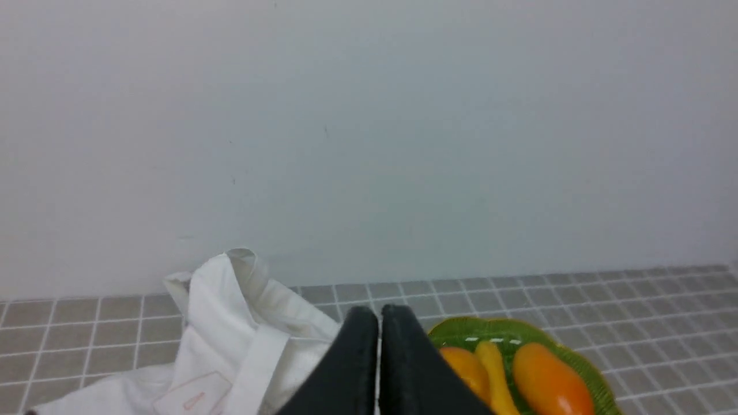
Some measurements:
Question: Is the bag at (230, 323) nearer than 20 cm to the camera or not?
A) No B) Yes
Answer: A

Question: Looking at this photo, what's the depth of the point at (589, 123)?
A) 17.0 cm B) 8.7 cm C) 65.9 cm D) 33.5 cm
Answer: C

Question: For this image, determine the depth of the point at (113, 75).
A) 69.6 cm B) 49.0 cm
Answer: B

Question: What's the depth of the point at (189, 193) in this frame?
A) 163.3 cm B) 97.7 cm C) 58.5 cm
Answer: C

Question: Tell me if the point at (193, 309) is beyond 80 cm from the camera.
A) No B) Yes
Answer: A

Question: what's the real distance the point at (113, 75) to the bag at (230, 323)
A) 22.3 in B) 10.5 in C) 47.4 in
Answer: B

